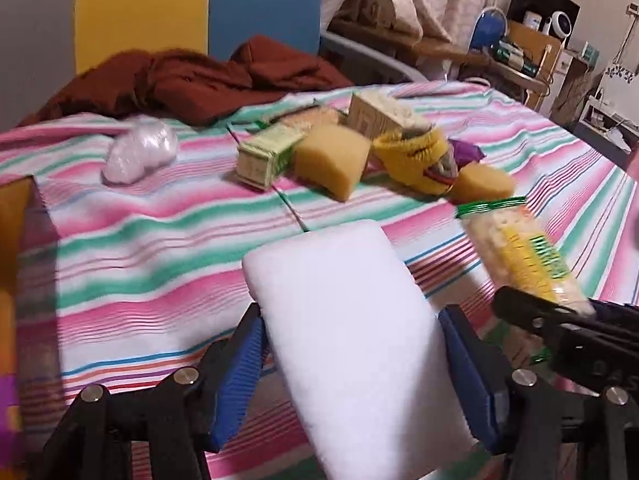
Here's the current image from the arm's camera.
If this photo were rotated 180 degrees, which would then sit nearer the top edge, the white foam block at (356, 340) or the yellow sponge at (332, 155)?
The white foam block.
For a time-of-flight sensor at the lens, would the white foam block at (356, 340) or the yellow sponge return its echo earlier? Answer the white foam block at (356, 340) or the yellow sponge.
The white foam block.
